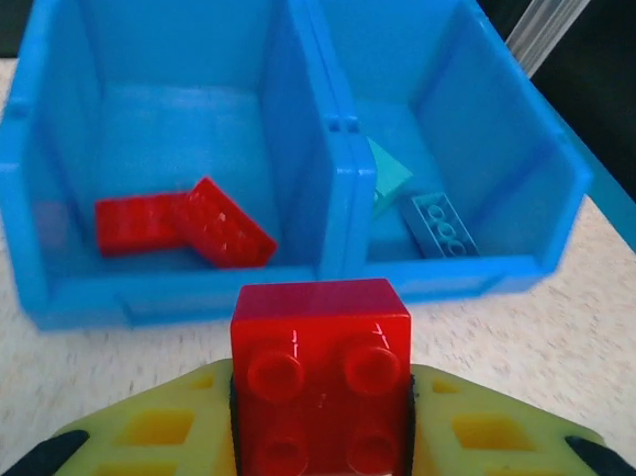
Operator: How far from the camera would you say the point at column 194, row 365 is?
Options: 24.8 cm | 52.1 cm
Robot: 24.8 cm
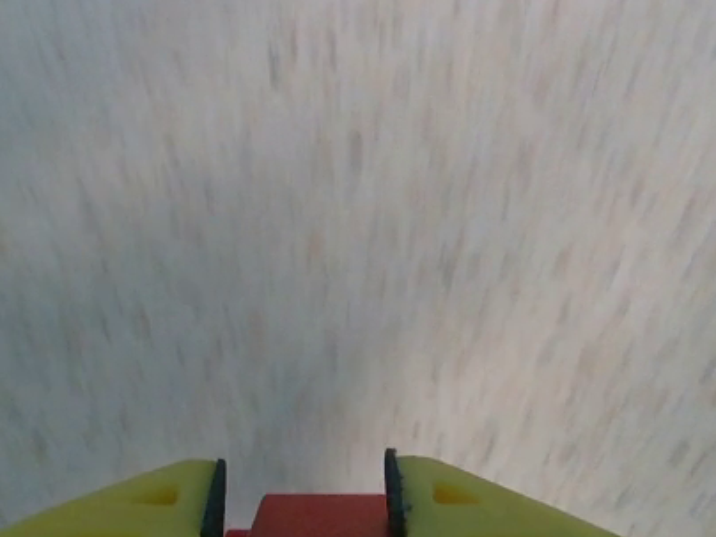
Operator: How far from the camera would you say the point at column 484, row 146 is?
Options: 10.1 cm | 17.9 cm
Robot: 17.9 cm
